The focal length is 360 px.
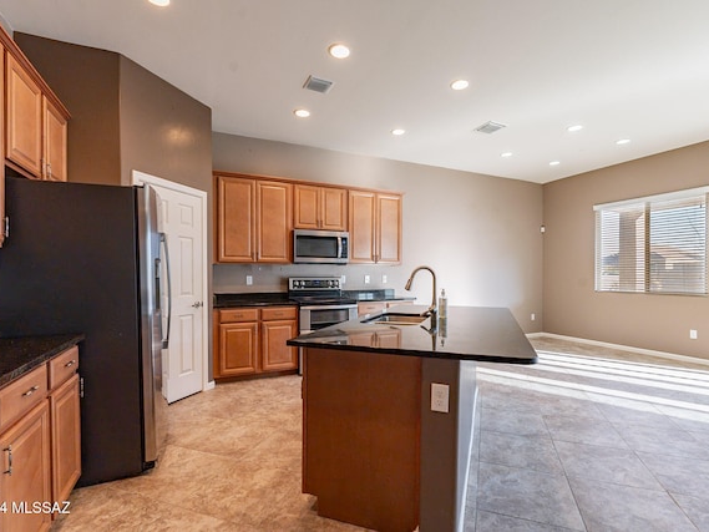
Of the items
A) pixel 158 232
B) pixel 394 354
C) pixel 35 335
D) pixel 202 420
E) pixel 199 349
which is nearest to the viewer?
pixel 394 354

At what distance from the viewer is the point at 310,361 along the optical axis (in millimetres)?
1790

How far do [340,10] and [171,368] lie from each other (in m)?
3.24

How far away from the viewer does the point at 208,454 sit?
2454 mm

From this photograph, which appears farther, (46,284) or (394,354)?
(46,284)

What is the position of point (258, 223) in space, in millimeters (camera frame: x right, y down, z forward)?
(-1126, -500, 4245)

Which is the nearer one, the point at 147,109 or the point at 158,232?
the point at 158,232

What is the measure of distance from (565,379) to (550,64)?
10.8ft

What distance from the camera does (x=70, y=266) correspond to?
201 cm

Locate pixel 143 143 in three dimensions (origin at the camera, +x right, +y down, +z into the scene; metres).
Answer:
(-1.75, -1.02, 3.01)

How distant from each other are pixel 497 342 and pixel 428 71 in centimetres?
244

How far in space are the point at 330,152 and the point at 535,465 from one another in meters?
4.30

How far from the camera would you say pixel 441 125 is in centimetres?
419

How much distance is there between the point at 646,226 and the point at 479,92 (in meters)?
3.83

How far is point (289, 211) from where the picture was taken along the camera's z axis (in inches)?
174

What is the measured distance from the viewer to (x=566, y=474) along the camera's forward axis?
2185mm

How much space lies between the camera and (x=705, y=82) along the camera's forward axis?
10.3 feet

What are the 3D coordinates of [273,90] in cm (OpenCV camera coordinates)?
(-76, -166, 339)

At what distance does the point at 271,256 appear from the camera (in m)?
4.33

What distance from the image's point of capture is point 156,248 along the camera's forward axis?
232cm

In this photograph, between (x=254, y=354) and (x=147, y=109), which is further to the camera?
(x=254, y=354)

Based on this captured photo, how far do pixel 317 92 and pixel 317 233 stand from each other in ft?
5.51

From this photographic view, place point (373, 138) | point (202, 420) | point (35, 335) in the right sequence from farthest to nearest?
1. point (373, 138)
2. point (202, 420)
3. point (35, 335)
